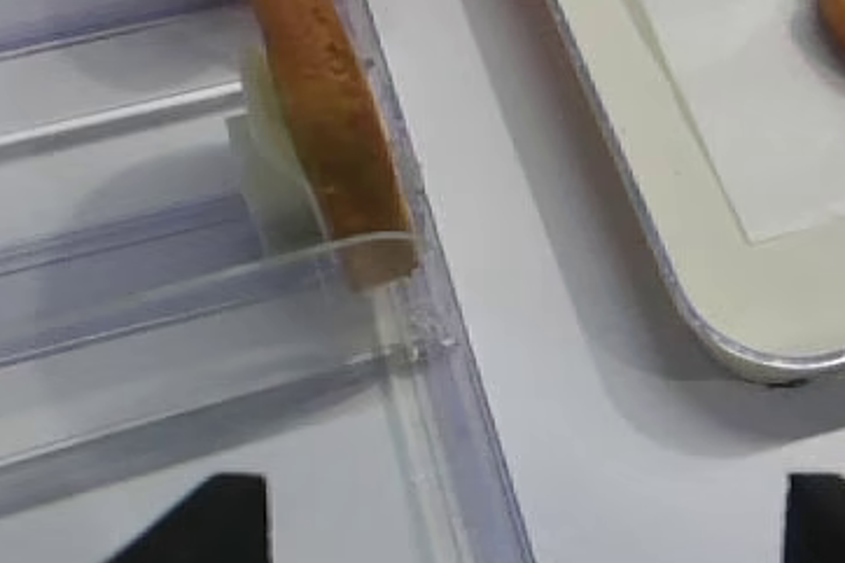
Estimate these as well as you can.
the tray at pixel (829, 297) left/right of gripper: right
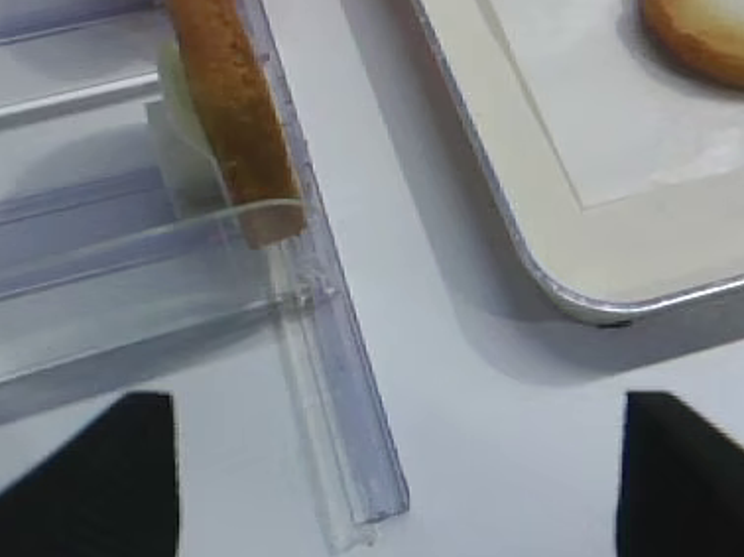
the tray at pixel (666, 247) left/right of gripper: right
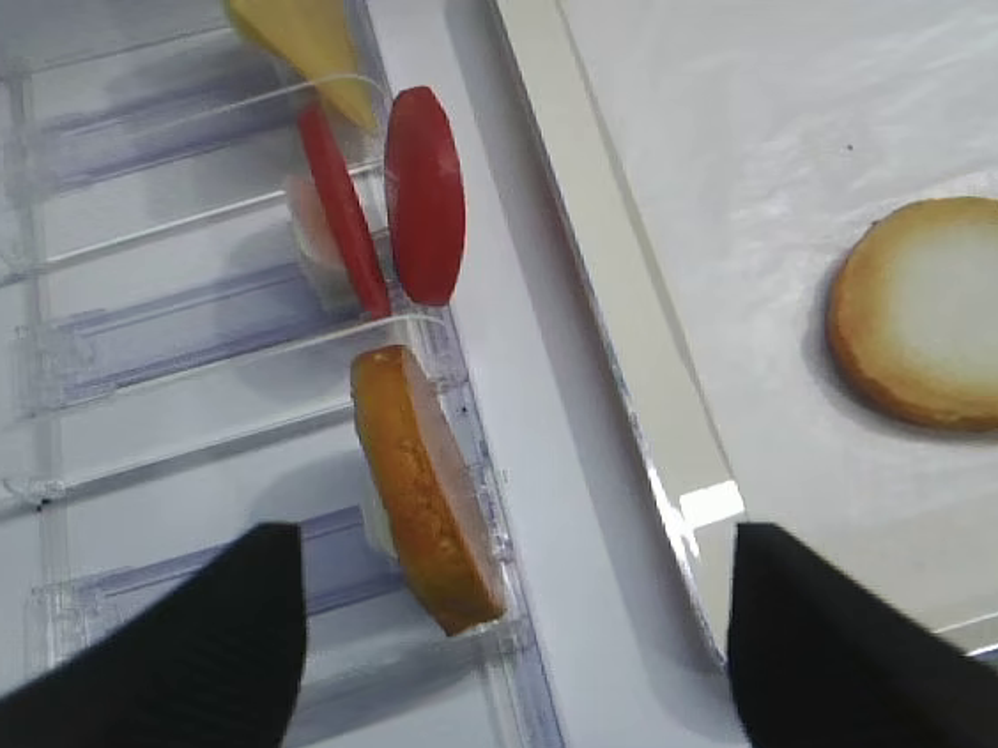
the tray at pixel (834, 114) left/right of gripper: right
